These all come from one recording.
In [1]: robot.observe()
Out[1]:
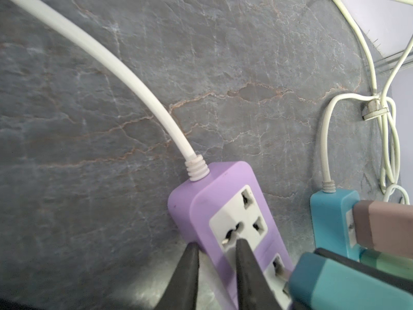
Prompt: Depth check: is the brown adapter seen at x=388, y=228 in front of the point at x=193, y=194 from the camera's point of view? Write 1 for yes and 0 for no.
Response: 0

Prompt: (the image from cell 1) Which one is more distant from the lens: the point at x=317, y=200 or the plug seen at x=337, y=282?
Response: the point at x=317, y=200

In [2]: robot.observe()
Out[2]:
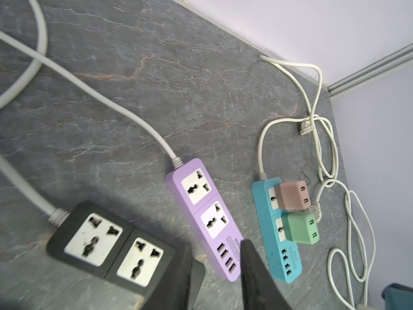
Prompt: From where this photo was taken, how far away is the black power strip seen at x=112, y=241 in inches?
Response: 6.9 inches

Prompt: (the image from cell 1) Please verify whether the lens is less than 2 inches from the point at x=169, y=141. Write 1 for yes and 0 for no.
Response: 0

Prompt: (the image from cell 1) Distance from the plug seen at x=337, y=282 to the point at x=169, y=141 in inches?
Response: 4.5 inches

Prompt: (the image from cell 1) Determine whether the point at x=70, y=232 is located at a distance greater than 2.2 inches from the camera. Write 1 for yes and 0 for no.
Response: 1

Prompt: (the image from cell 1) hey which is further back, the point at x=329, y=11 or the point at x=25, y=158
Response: the point at x=329, y=11

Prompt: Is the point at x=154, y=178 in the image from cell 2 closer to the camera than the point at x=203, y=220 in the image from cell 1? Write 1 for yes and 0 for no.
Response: 0

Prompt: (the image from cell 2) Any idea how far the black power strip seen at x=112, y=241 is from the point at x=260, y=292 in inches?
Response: 6.4 inches

